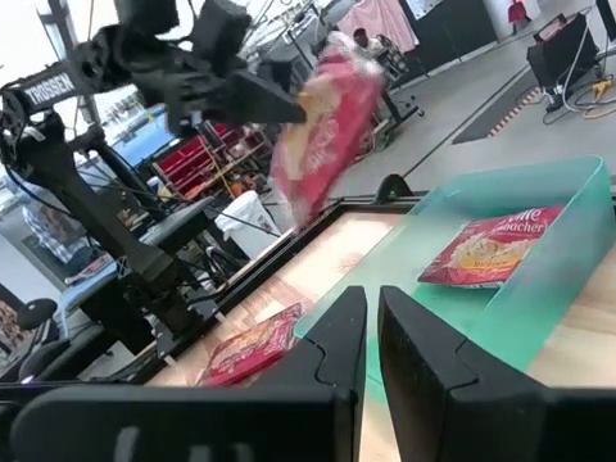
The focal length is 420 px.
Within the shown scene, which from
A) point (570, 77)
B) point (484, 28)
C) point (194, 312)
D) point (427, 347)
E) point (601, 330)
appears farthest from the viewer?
point (484, 28)

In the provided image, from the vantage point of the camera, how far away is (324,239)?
2.566 feet

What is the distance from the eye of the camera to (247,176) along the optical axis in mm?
5276

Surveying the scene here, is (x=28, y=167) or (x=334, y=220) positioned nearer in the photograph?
(x=28, y=167)

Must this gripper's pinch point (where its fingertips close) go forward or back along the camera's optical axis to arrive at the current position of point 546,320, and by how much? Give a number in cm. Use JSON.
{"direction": "forward", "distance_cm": 19.1}

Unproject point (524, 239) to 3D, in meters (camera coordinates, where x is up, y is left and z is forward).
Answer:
(-0.008, -0.200, 0.370)

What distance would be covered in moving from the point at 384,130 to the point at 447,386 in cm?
521.2

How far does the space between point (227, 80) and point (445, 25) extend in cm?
554.5

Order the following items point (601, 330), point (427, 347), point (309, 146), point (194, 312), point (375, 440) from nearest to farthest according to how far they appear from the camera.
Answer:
1. point (427, 347)
2. point (601, 330)
3. point (375, 440)
4. point (309, 146)
5. point (194, 312)

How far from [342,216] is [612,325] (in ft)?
1.93

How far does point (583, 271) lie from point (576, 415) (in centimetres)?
34.2

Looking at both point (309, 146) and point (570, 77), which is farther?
point (570, 77)

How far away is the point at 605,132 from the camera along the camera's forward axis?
7.837 feet

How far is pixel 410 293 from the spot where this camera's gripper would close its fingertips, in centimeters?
36.2

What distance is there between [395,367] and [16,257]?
5348mm

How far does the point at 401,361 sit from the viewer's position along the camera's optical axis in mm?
79

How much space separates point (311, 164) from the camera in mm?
391

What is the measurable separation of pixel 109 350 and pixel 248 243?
2035 millimetres

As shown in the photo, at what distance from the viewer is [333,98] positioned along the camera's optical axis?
36.4 cm

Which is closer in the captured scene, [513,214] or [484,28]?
[513,214]

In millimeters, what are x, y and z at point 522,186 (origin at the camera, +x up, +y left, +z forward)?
(45, -217, 404)

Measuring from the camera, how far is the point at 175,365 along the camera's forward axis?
0.72m

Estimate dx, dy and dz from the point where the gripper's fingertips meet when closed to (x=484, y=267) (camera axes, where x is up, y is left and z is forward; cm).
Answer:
(-1.5, -14.8, 27.1)

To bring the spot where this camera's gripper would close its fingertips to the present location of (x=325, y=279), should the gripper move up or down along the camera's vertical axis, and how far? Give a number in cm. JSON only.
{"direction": "down", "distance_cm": 5.3}

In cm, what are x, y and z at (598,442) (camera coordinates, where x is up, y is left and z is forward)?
(-1.8, -2.5, 3.3)

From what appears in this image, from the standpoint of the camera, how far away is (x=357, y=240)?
0.68 metres

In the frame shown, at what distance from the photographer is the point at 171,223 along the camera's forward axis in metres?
1.30
